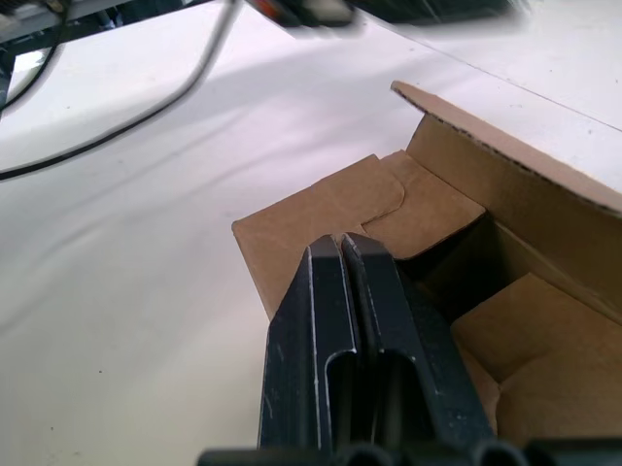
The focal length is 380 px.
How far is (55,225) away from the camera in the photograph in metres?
0.242

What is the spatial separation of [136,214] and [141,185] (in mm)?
29

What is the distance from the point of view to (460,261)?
0.394ft

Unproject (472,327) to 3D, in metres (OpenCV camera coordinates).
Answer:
(0.038, 0.023, 0.090)

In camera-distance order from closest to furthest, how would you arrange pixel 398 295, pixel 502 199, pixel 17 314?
1. pixel 398 295
2. pixel 502 199
3. pixel 17 314

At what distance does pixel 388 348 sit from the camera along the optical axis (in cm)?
6.0

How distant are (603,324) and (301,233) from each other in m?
0.079

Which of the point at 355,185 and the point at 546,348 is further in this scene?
the point at 355,185

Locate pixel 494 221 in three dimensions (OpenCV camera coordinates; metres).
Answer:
(0.052, -0.003, 0.109)

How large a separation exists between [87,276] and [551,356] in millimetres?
217

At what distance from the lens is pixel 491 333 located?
8.8 cm

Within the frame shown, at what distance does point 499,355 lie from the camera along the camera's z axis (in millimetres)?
84

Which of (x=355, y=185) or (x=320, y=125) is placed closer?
(x=355, y=185)

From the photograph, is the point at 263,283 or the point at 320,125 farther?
the point at 320,125

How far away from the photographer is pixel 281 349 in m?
0.064

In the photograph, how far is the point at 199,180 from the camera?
0.261 metres

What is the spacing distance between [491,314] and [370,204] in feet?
0.156

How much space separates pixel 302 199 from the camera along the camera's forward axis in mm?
128

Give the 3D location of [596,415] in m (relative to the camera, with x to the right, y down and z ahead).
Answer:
(0.055, 0.035, 0.073)

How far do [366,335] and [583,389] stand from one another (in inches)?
1.93

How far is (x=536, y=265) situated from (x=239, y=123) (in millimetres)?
256

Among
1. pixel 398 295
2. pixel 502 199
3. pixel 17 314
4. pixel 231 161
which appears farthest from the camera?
pixel 231 161

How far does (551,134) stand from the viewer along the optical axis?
246mm
